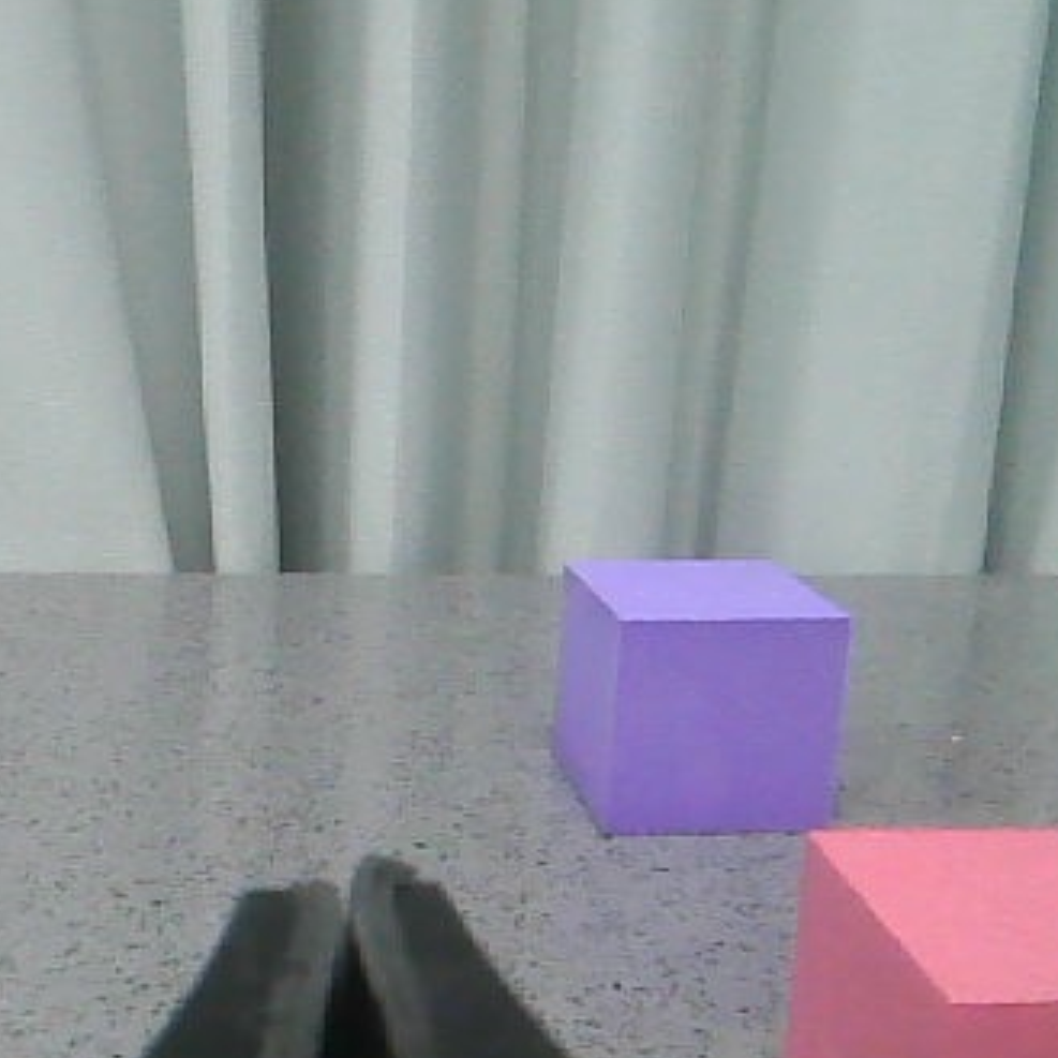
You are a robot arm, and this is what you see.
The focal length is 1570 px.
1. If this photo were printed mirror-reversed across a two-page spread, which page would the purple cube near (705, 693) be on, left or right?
left
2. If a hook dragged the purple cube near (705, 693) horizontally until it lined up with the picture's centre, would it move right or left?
left
